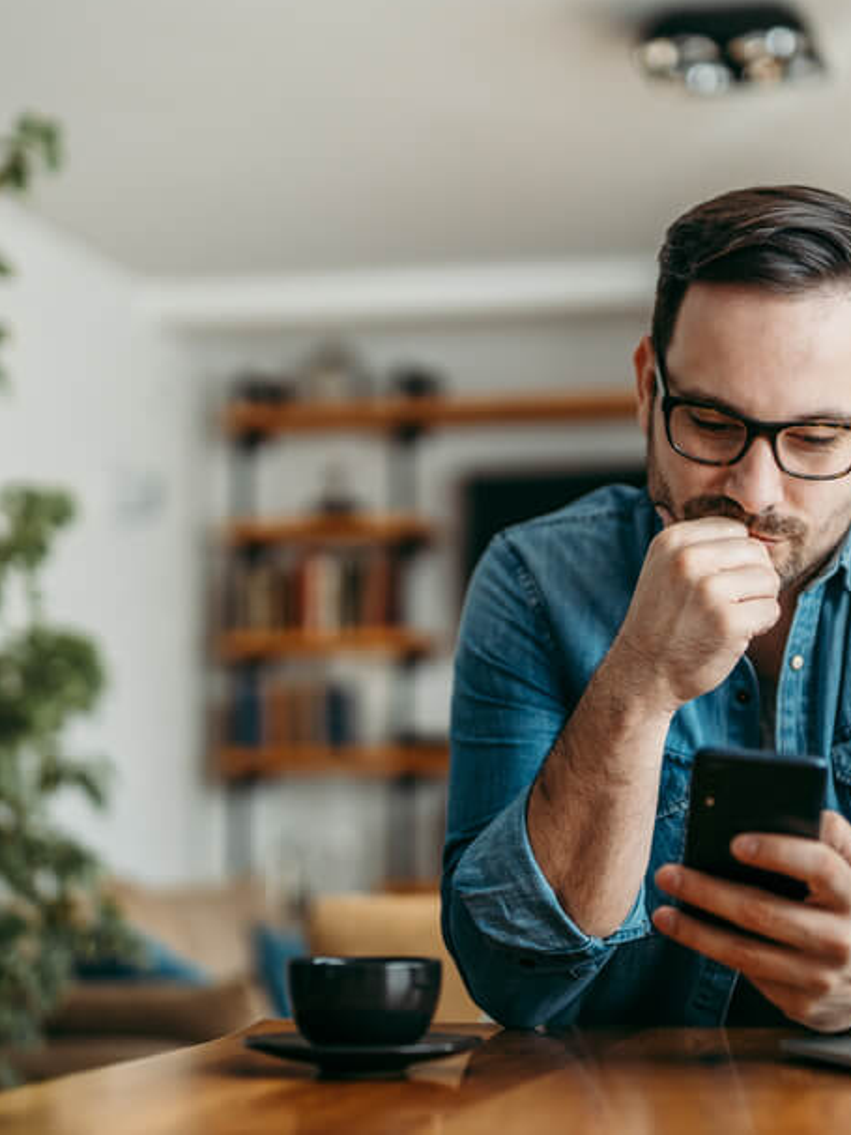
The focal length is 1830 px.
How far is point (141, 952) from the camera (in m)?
3.961
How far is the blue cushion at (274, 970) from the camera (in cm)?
494.9
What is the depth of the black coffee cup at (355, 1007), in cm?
108.7
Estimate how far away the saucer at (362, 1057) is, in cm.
107.6
